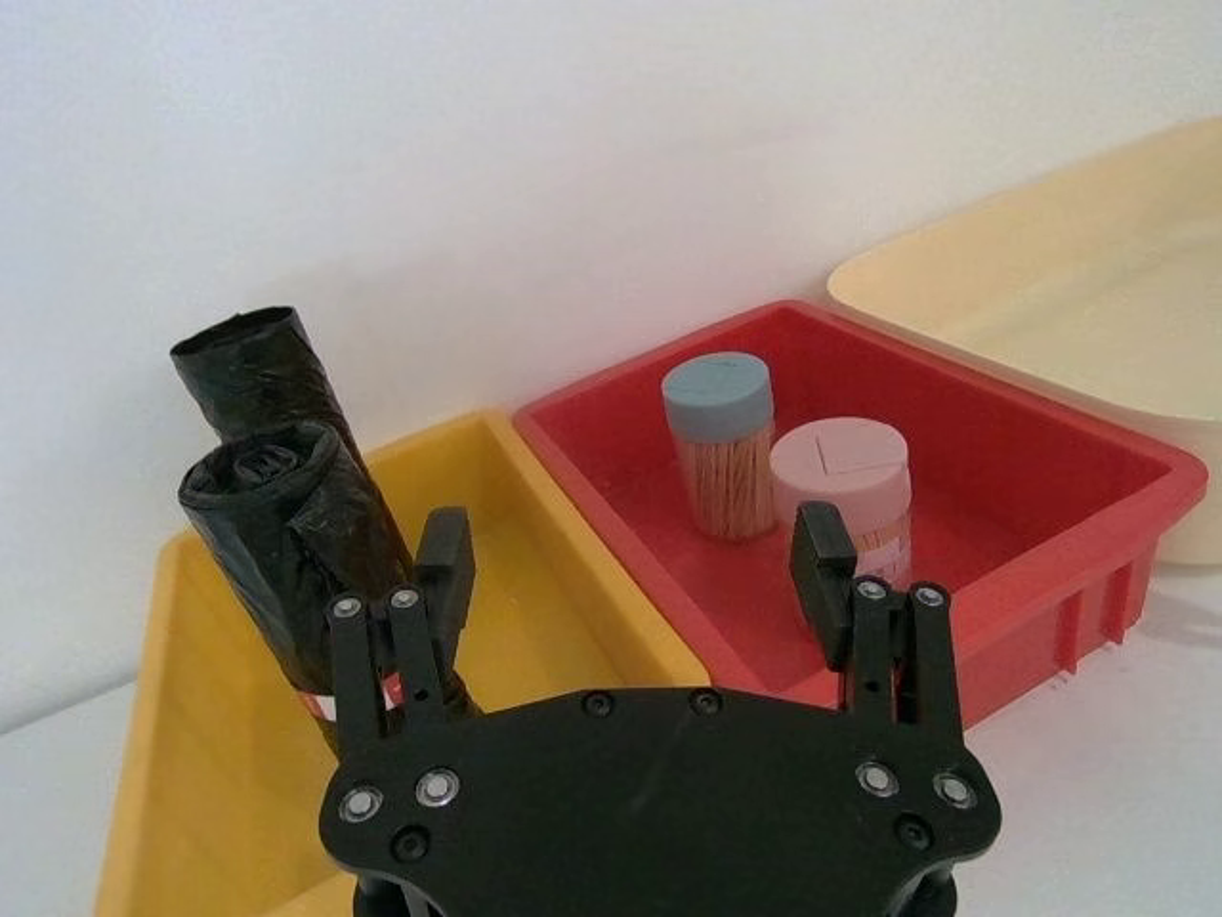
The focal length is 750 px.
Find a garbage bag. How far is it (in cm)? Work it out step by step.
Position in the image: (287, 543)
Endpoints: (237, 593), (381, 504)
Size in the image = √((381 − 237)² + (593 − 504)²) = 169 px
Real size ≈ 4.2 cm
Depth = focal length × real size / size in the image = 750 × 4.2 / 169 = 18.6 cm
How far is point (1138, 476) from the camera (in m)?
0.266
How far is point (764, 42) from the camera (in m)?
0.389
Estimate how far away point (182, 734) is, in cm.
27.5
